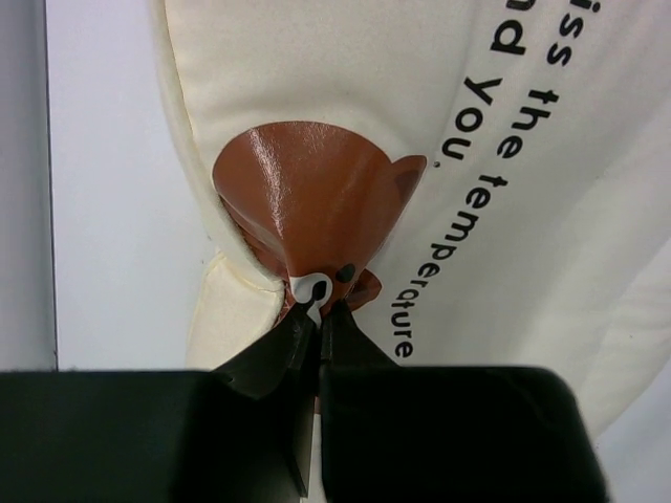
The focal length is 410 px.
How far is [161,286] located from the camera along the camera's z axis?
1.516ft

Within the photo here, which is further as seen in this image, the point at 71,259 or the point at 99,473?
the point at 71,259

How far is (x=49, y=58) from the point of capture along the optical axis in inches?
16.30

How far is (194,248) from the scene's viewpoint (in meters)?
0.42

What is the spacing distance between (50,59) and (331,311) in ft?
1.53

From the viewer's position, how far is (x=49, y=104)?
1.436ft

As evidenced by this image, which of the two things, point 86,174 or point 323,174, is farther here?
point 86,174

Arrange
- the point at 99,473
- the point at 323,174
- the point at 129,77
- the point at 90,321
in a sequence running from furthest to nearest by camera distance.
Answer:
the point at 90,321
the point at 129,77
the point at 323,174
the point at 99,473

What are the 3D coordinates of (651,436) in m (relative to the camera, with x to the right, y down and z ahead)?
(0.243, 0.139, 0.314)

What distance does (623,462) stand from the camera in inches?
12.94

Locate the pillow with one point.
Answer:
[346, 73]

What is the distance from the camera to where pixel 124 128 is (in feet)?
1.33

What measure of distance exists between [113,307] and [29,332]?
15.1 centimetres

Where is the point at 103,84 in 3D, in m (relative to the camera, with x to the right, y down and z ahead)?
(-0.231, -0.170, 0.397)

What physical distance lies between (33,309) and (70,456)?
64.8 centimetres

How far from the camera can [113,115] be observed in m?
0.41

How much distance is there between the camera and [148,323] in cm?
49.4

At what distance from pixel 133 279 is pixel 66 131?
0.575 ft
